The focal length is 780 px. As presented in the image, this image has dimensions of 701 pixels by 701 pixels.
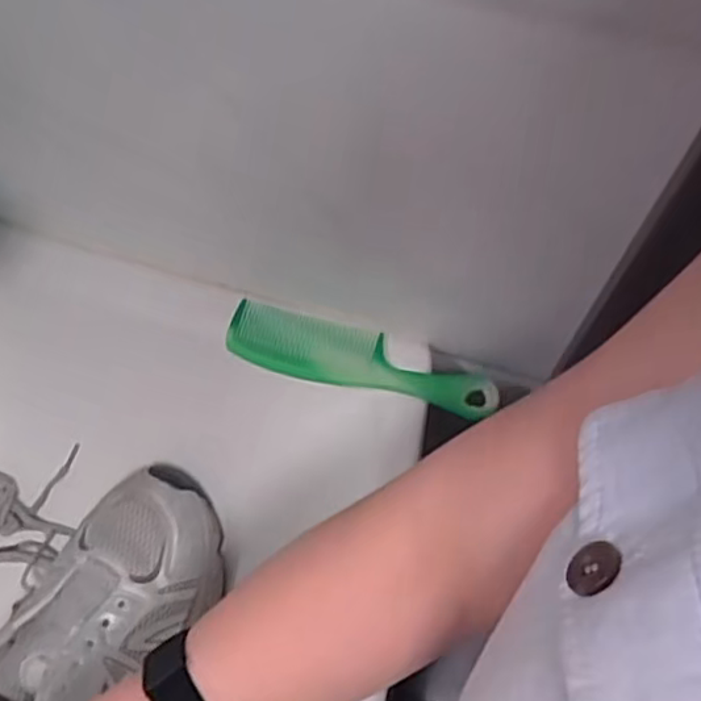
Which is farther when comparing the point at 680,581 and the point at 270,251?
the point at 270,251

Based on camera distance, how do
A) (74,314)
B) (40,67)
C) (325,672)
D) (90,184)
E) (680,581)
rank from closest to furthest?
(680,581), (325,672), (40,67), (90,184), (74,314)

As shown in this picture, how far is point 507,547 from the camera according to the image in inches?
11.99

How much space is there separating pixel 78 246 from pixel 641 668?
50.7 cm

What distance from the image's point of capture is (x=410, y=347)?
567 mm

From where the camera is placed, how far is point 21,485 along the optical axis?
0.617 meters

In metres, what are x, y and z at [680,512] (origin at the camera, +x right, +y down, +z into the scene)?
(0.088, 0.043, 0.206)

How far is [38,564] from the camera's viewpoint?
599mm

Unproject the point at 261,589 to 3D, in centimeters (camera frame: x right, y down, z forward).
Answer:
(-4.0, 10.7, 34.7)

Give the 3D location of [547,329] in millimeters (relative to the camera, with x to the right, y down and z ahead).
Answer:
(132, -14, 521)

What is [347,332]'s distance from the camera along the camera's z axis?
55.2 centimetres

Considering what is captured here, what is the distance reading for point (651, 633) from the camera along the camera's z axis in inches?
7.32

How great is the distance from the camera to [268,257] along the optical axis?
535mm

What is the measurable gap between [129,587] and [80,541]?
4.8cm

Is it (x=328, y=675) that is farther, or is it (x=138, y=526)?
(x=138, y=526)

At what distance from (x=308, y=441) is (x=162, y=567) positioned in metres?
0.132

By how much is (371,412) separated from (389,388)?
0.023 meters

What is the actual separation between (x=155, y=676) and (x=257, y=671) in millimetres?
45

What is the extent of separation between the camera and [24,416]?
604mm

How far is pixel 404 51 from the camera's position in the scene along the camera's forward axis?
35.0 centimetres

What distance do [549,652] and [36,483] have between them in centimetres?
50.5

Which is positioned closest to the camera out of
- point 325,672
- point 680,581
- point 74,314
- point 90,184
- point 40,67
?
point 680,581
